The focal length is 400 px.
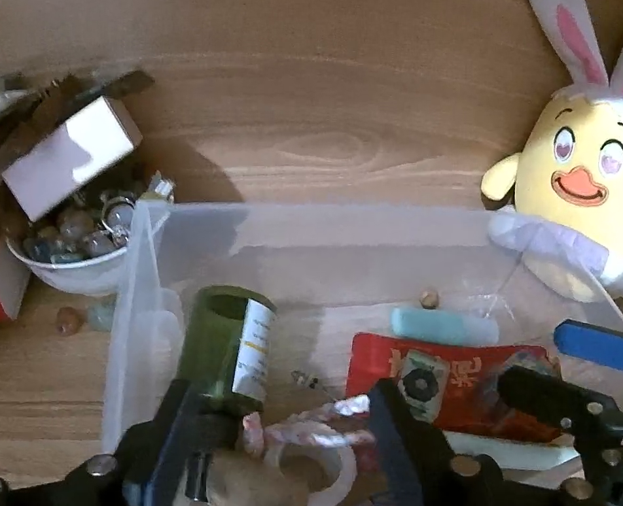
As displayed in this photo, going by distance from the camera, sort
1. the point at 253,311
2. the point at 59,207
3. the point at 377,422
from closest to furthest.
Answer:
1. the point at 377,422
2. the point at 253,311
3. the point at 59,207

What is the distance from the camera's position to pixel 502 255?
0.265 meters

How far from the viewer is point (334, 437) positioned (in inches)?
6.12

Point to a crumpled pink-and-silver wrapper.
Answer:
(323,419)

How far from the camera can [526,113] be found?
0.325 m

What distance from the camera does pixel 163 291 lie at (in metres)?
0.208

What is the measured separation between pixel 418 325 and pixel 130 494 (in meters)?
0.199

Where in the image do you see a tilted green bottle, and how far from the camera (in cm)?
(233, 347), 15.9 cm

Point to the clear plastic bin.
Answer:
(128, 322)

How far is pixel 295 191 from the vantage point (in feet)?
1.048

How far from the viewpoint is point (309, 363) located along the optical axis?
22.0 centimetres

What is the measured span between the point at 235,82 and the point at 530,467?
0.295 meters

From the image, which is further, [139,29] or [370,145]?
[370,145]

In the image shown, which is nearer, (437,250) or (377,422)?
(377,422)

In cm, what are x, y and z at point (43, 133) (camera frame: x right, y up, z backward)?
(-13.0, 6.2, -16.0)

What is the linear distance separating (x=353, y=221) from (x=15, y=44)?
0.246 metres

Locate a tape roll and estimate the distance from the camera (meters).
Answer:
(317, 472), 0.147 meters

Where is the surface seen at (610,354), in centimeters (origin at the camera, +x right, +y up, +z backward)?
(15.0, -4.6, -15.5)

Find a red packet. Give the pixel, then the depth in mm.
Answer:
(443, 380), 200 mm

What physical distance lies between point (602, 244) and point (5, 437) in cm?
38.8

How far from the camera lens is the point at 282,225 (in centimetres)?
20.6

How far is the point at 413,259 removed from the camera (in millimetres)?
246
